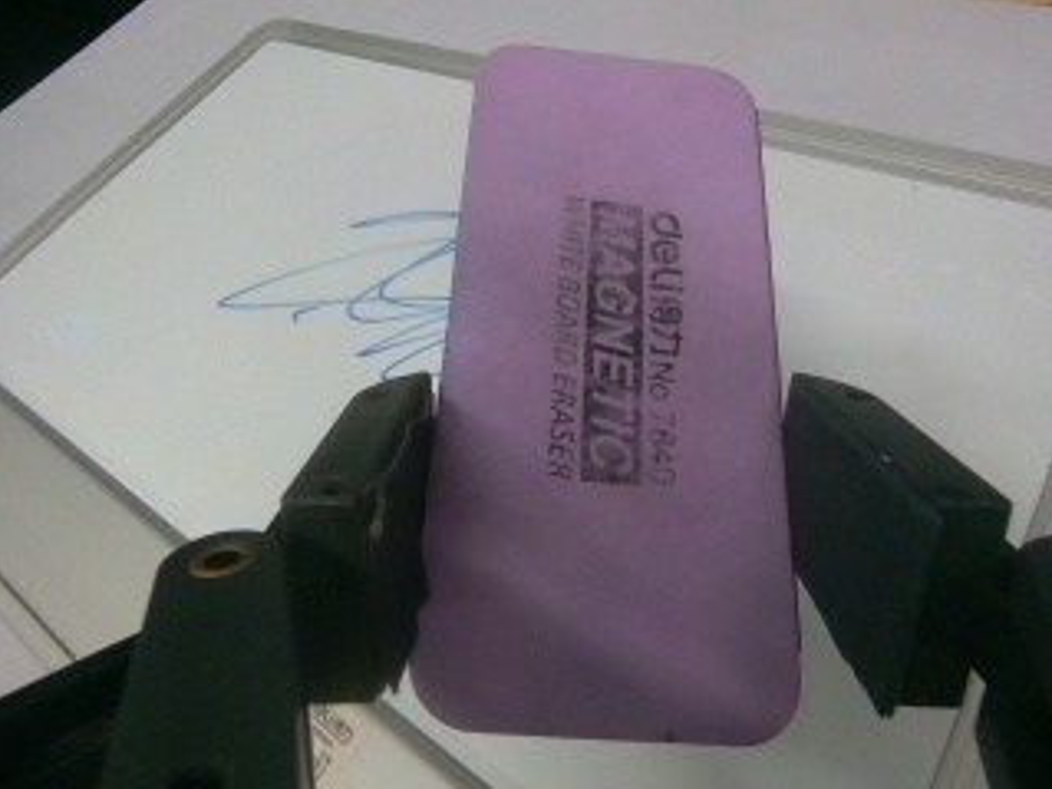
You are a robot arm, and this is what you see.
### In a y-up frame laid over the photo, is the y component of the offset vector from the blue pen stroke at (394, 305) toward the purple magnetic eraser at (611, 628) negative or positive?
negative

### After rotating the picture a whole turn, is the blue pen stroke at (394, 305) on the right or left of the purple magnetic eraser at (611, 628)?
left

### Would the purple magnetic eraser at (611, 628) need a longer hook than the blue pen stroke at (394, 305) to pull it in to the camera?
no

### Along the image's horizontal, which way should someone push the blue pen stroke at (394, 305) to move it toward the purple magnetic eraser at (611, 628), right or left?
right

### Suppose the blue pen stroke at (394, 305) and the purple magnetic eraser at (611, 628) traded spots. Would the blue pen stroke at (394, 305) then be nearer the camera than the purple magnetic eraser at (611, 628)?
yes

